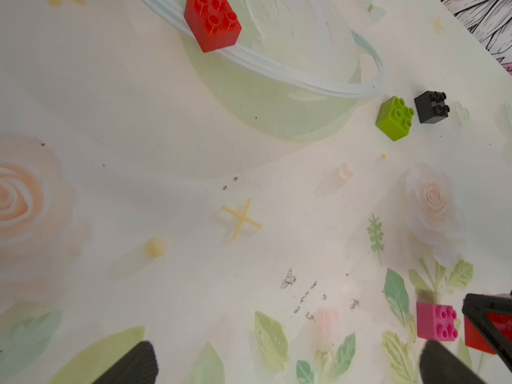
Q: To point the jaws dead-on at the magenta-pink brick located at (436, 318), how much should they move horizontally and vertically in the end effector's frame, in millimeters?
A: right: 145mm; down: 131mm
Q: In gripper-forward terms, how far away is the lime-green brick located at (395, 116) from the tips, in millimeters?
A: 239mm
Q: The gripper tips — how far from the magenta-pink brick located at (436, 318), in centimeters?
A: 23.6cm
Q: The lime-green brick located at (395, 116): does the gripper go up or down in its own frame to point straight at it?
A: up
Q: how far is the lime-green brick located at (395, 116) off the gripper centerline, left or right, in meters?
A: right: 0.112m
